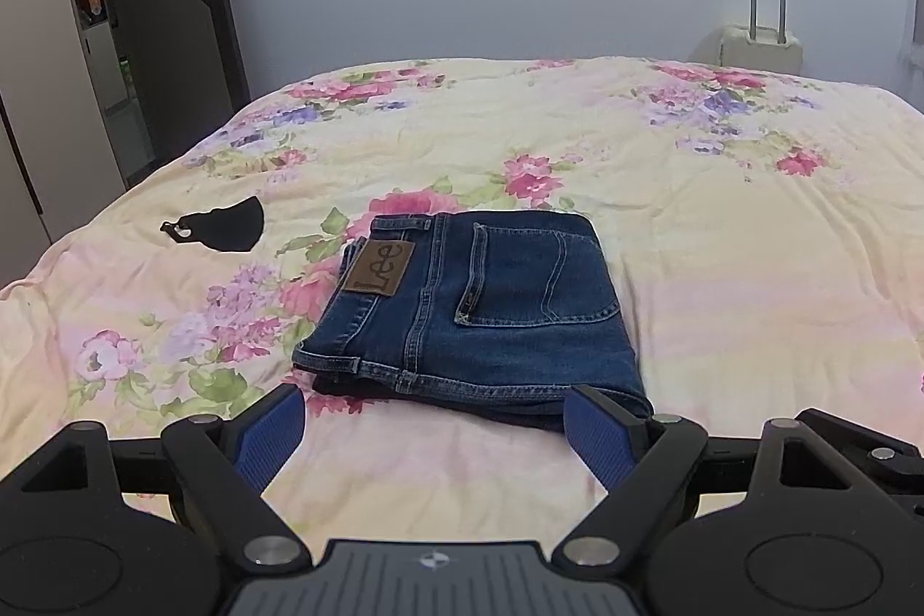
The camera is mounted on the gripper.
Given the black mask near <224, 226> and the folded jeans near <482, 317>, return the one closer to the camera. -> folded jeans
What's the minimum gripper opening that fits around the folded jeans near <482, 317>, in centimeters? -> 26.3
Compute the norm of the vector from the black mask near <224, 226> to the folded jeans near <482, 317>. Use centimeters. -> 41.6
